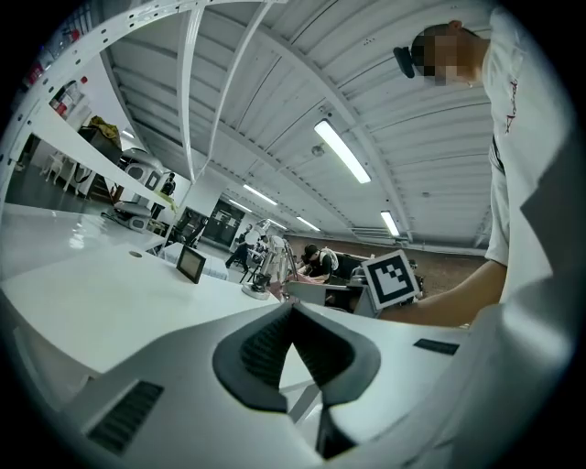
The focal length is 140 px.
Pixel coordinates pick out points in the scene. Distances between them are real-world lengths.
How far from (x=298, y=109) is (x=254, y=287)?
221.8cm

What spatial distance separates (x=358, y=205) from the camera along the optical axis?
3380 mm

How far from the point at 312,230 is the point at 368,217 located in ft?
6.453

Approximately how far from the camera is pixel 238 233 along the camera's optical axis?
4607 millimetres

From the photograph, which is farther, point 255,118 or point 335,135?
point 255,118

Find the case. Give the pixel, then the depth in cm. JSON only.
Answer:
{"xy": [311, 291], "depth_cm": 19.1}

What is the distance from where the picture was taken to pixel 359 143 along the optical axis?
1736 millimetres

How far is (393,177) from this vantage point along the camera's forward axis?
2.019 m

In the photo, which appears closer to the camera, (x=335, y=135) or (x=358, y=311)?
(x=358, y=311)

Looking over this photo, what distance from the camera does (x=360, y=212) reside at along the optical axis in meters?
3.688

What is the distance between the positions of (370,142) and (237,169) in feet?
11.692

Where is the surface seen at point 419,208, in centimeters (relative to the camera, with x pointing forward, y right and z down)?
(237.1, 280.0, -53.5)

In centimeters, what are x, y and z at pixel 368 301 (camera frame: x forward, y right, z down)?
(15.0, 9.6, 8.7)

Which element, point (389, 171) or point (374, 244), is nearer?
point (389, 171)

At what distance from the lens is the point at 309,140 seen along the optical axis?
6.774 feet

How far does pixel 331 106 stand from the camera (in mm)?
1359

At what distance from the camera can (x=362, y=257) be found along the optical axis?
4244 millimetres

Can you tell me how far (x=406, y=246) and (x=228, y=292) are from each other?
16.114 ft
